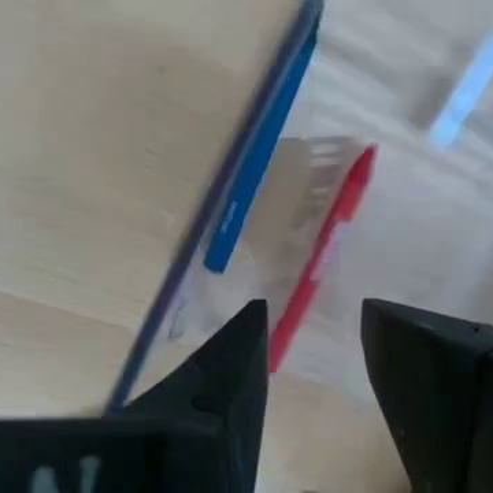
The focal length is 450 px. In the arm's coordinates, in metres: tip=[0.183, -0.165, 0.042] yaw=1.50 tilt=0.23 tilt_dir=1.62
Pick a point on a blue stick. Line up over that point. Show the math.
Blue stick: pixel (248, 178)
Where the gripper would land: (269, 245)
Offset right in the picture ≈ -0.008 m
Offset up in the picture ≈ 0.025 m
Picture right, in the arm's axes = (cos(yaw), sin(yaw)) = (cos(1.50), sin(1.50)) = (0.071, 0.997)
Picture up, in the arm's axes = (-sin(yaw), cos(yaw)) = (-0.997, 0.071)
Move = offset right × picture right + offset up × picture up = -0.008 × (0.071, 0.997) + 0.025 × (-0.997, 0.071) = (-0.025, -0.006) m
Goal = tip + move = (0.183, -0.165) + (-0.025, -0.006) = (0.158, -0.171) m
Length of the move = √((-0.025)² + (-0.006)²) = 0.026 m
Lined up before moving (within 0.02 m)? 0.026 ≥ 0.02, so no
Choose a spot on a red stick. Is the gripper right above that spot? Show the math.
Red stick: pixel (321, 260)
Where the gripper would land: (269, 245)
Offset right in the picture ≈ 0.020 m
Offset up in the picture ≈ -0.009 m
Picture right, in the arm's axes = (cos(yaw), sin(yaw)) = (cos(1.50), sin(1.50)) = (0.071, 0.997)
Picture up, in the arm's axes = (-sin(yaw), cos(yaw)) = (-0.997, 0.071)
Move = offset right × picture right + offset up × picture up = 0.020 × (0.071, 0.997) + (-0.009) × (-0.997, 0.071) = (0.010, 0.019) m
Goal = tip + move = (0.183, -0.165) + (0.010, 0.019) = (0.193, -0.146) m
Length of the move = √(0.010² + 0.019²) = 0.021 m
Lined up (within 0.02 m)? 0.021 ≥ 0.02, so no
